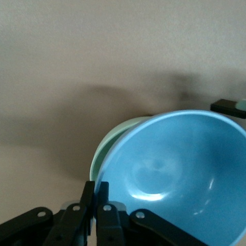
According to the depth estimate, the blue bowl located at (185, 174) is 19 cm from the camera.
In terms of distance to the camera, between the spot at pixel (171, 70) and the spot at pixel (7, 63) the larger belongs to the spot at pixel (171, 70).
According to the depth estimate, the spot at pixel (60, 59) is 22 cm from the camera.
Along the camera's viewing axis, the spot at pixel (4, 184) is 26 cm out.
